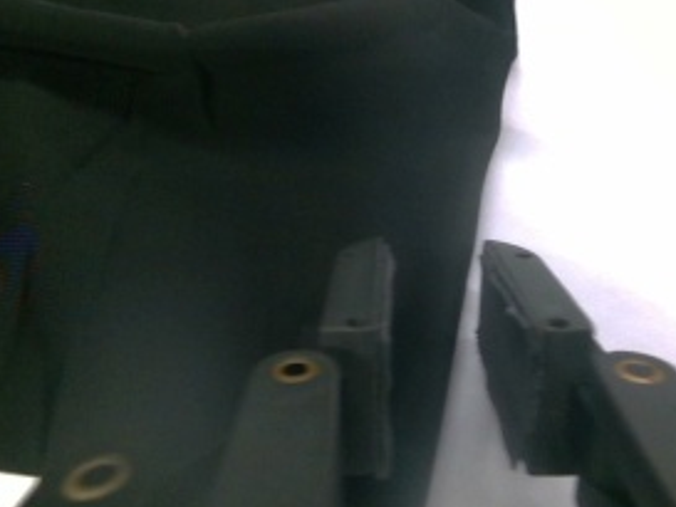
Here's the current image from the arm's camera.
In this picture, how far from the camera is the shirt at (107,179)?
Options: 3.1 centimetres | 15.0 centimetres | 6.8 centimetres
15.0 centimetres

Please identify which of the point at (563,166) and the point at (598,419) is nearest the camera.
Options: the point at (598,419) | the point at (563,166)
the point at (598,419)

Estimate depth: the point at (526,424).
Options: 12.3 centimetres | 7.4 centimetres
7.4 centimetres

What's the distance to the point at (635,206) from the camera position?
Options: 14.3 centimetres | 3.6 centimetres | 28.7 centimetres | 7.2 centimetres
14.3 centimetres

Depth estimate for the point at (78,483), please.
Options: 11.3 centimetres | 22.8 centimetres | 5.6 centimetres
5.6 centimetres

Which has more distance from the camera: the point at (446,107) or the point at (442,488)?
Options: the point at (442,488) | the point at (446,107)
the point at (446,107)

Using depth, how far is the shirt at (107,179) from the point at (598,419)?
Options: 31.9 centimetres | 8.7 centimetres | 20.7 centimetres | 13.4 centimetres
13.4 centimetres

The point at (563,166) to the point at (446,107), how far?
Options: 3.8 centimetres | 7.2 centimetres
3.8 centimetres

